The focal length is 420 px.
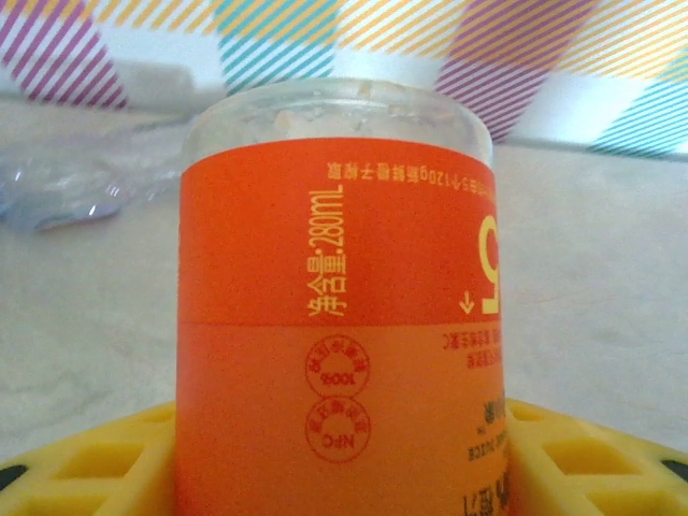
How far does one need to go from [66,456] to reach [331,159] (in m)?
0.062

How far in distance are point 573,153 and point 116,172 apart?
40.3 centimetres

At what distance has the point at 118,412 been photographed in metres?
0.270

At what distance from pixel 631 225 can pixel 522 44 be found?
193mm

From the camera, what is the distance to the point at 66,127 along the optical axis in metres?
0.354

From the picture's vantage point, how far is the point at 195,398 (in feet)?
0.204

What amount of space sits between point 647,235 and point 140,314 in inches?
16.91

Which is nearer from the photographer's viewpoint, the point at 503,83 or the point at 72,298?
the point at 72,298

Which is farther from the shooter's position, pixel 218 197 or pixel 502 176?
pixel 502 176

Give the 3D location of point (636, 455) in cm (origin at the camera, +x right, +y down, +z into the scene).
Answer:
(4.6, 3.0, 6.5)

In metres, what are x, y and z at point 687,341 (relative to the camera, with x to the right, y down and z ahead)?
(0.282, 0.066, 0.337)

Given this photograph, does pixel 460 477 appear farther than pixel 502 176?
No

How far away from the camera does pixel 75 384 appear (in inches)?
10.81

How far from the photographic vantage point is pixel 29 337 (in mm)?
283

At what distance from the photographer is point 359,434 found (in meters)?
0.053

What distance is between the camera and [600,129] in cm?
39.4

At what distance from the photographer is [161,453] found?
67mm

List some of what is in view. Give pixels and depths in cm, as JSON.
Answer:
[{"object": "orange-labelled bottle", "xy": [333, 301], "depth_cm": 5.5}]
